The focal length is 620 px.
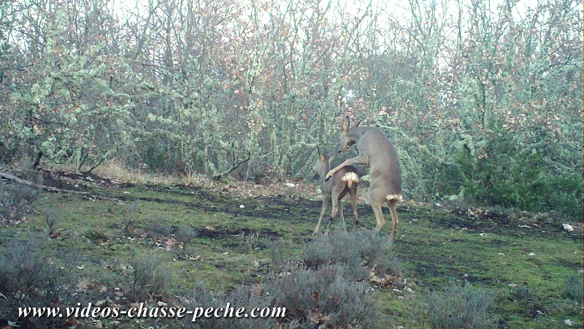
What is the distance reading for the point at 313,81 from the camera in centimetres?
1911

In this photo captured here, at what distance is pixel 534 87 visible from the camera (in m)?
17.3

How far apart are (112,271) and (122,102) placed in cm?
1106

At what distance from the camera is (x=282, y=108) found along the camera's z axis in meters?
18.8

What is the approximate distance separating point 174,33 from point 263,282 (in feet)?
43.8

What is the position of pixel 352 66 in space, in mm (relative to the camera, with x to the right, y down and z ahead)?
(1970, -3173, 20062)

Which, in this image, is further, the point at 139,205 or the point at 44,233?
the point at 139,205

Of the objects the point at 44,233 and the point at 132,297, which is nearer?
the point at 132,297

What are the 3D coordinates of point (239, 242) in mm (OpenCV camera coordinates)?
(-763, 1137, 9078)

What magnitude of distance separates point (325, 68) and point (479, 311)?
600 inches

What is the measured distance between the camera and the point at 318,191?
1661cm

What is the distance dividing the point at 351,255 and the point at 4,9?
11223 mm

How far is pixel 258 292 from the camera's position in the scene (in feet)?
18.3

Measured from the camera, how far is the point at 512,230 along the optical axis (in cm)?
1287

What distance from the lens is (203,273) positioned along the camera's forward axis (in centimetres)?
687

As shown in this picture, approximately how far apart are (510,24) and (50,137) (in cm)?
1295

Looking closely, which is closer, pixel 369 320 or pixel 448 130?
pixel 369 320

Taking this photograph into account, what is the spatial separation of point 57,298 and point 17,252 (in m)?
0.63

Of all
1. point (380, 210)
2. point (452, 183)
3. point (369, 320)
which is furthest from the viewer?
point (452, 183)

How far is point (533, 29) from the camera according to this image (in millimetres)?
18344

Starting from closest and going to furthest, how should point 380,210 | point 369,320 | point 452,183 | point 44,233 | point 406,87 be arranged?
1. point 369,320
2. point 44,233
3. point 380,210
4. point 452,183
5. point 406,87

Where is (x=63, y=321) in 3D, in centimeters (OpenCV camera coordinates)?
(-170, 117, 462)

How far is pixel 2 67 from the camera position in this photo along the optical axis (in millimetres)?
13328
